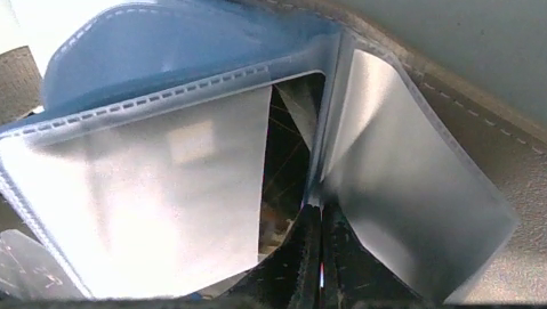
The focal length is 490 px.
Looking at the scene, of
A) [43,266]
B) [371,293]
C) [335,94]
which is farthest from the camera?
[43,266]

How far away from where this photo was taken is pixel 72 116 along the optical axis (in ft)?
0.258

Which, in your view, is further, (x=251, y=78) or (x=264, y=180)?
(x=264, y=180)

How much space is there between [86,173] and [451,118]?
6.7cm

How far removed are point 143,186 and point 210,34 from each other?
3.1cm

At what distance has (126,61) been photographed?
9.1 cm

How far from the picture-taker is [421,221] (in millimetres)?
96

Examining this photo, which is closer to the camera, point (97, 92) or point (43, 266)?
point (97, 92)

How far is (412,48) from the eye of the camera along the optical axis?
0.304 ft

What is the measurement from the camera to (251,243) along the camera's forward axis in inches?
4.78

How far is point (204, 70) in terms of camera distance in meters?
0.087

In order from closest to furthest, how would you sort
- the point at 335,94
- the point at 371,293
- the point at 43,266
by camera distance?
1. the point at 371,293
2. the point at 335,94
3. the point at 43,266

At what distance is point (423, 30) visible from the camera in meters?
0.091

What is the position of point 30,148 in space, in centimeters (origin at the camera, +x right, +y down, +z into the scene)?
(-3.7, -0.1, 8.0)

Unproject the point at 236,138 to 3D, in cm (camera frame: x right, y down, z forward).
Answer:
(-0.7, -0.3, 9.6)

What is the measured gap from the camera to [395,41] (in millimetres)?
91

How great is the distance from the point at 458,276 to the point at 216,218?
5.2 cm

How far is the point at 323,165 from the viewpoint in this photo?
11.6cm

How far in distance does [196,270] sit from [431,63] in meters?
0.071

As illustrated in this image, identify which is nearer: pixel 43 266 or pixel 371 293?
pixel 371 293

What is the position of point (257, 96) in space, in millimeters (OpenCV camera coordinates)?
(-3, -11, 91)

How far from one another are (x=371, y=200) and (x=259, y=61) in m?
0.042

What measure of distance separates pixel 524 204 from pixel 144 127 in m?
0.077
